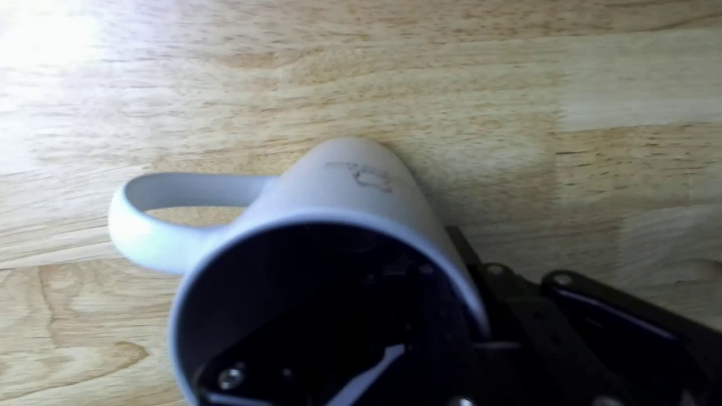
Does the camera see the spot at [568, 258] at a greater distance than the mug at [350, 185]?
Yes.

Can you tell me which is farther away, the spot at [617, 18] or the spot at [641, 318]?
the spot at [617, 18]

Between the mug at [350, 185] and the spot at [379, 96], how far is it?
~0.123 m

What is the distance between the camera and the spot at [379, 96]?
Close to 0.221 m.

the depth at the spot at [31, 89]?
Looks like 0.204 m.

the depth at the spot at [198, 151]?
Its depth is about 0.219 m.

